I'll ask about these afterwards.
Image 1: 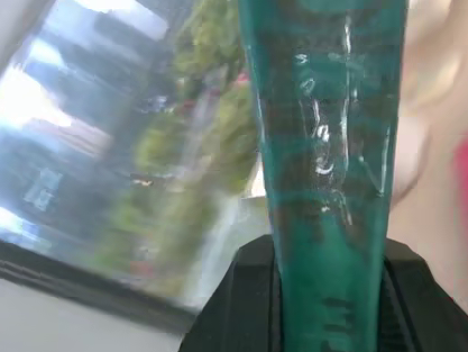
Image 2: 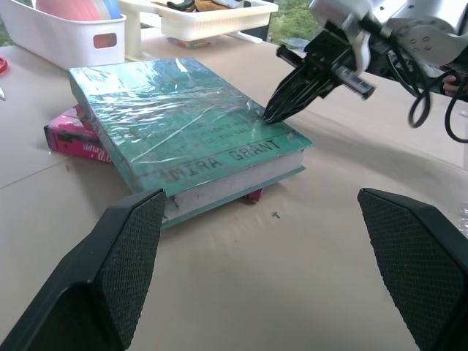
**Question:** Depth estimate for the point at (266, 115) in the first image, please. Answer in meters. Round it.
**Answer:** 0.07m.

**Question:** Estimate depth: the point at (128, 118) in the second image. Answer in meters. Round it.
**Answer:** 0.26m.

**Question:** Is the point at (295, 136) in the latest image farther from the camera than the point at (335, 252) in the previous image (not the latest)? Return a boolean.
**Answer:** True

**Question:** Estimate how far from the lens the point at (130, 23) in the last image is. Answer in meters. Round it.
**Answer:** 0.50m.

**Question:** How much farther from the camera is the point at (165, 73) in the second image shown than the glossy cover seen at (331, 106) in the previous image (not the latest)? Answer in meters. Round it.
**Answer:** 0.27m.

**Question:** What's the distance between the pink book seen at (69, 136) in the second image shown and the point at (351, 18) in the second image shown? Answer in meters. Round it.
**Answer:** 0.29m.

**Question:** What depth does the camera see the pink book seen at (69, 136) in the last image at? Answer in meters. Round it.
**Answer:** 0.28m.

